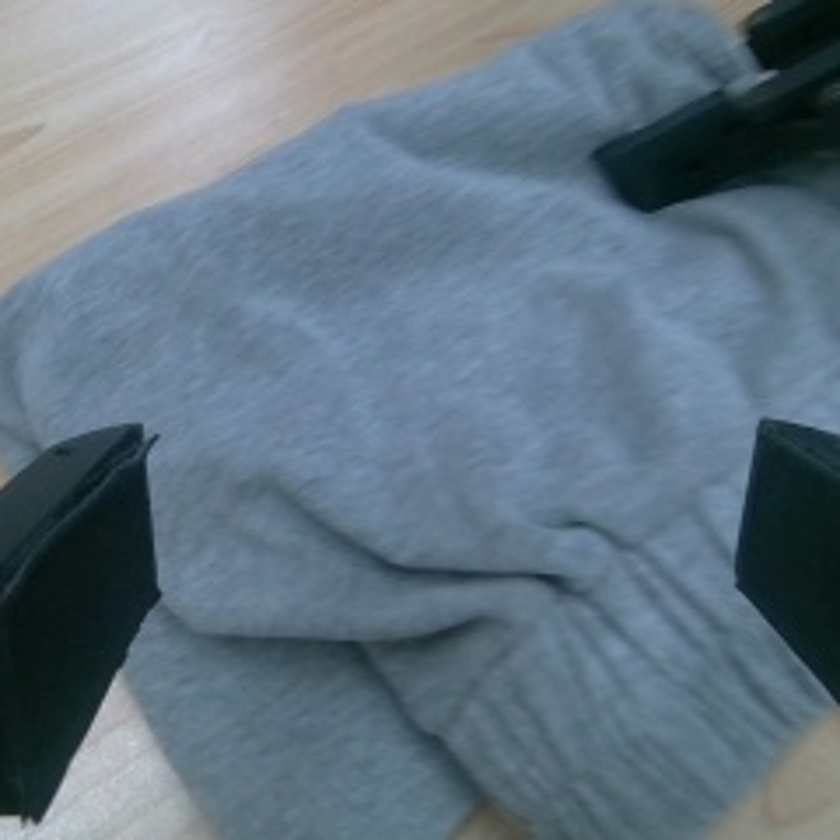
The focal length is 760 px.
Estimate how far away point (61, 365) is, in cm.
18.5
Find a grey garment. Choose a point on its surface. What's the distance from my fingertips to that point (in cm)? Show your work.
Where the fingertips would meet: pixel (434, 469), depth ≈ 11.4 cm
Grey garment: pixel (453, 362), depth ≈ 19.1 cm
Ahead = object depth - fingertip depth = 19.1 - 11.4 = 7.7 cm
Right of the fingertips ≈ 1.1 cm
Down from the fingertips ≈ -2.2 cm
Distance = √(ahead² + right² + down²) = √(7.7² + 1.1² + (-2.2)²) = 8.1 cm
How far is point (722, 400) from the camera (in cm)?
18.5
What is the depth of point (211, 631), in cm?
16.4
